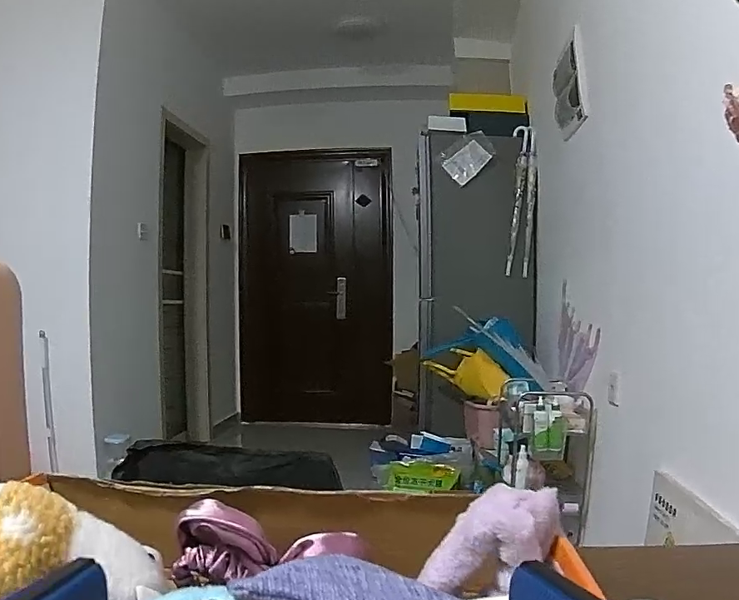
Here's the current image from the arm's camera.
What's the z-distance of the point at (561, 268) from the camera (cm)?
239 cm

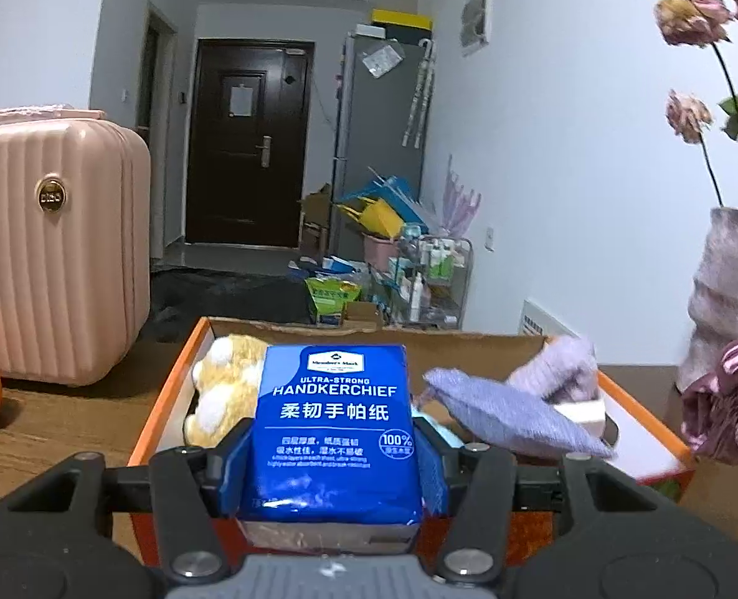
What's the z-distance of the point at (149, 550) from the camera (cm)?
18 cm

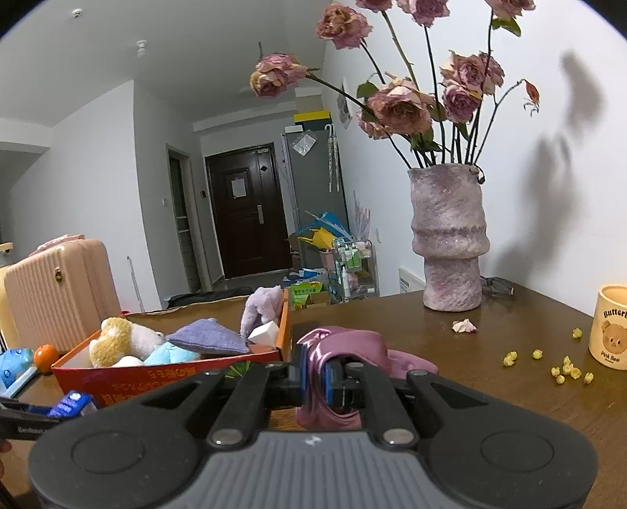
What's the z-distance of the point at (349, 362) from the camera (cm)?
12 cm

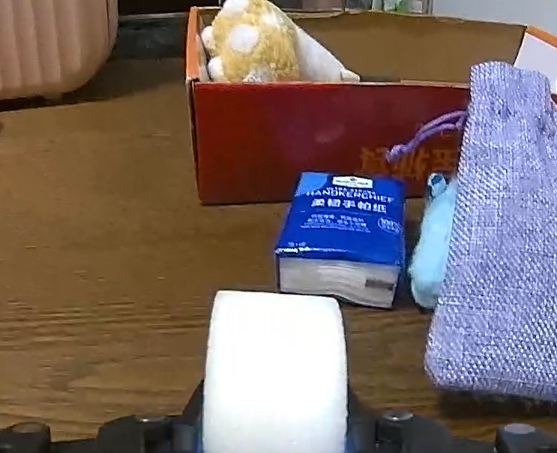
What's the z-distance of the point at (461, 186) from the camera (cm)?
20 cm

